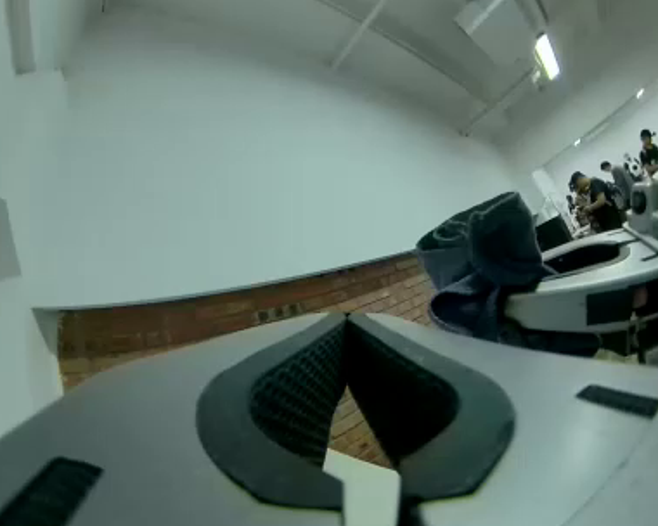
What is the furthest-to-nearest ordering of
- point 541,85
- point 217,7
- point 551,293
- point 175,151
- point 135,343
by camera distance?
point 541,85, point 217,7, point 175,151, point 135,343, point 551,293

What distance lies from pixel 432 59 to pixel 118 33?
2.683 meters

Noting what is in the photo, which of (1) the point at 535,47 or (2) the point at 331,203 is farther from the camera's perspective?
(1) the point at 535,47

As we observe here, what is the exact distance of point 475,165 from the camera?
2.639m

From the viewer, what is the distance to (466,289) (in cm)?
19.0

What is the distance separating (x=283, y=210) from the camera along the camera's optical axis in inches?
43.58

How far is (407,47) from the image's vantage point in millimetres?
1776

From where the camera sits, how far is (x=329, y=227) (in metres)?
1.216

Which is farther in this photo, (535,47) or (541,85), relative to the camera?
(541,85)

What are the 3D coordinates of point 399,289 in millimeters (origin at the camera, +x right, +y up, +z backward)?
(402, -164, -1521)

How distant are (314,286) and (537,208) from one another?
13.928 feet

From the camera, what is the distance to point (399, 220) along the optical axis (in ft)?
4.931

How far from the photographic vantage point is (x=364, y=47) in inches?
67.97

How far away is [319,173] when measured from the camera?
4.242 ft

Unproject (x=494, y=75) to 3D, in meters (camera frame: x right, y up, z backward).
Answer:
(2.111, 2.224, -2.352)

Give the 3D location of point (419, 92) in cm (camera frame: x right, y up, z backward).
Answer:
(104.1, 186.9, -241.1)

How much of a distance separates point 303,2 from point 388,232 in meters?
1.733

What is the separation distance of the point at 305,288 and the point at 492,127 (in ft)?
13.992

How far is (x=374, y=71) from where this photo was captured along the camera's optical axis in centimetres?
201.0

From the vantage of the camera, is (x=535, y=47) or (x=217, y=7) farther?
(x=535, y=47)

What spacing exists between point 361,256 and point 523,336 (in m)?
1.089

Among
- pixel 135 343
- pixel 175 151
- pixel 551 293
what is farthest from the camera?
pixel 175 151

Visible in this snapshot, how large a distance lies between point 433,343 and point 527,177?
518.2 centimetres
